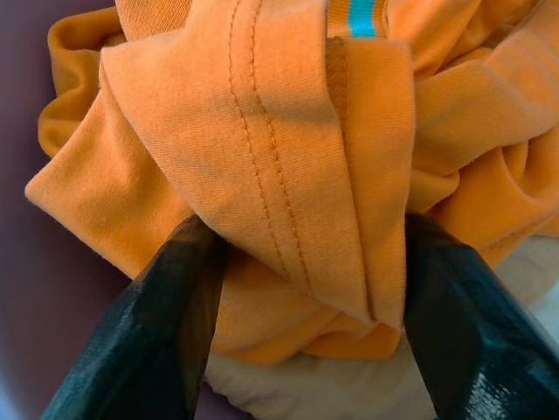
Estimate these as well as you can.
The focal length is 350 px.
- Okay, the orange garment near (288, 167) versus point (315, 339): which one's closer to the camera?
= orange garment near (288, 167)
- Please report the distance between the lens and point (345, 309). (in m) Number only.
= 0.083
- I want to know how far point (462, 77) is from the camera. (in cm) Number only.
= 8.3
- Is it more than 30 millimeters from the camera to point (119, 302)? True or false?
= True.
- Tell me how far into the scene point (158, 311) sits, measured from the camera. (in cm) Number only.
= 6.0
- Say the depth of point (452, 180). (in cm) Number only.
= 9.2
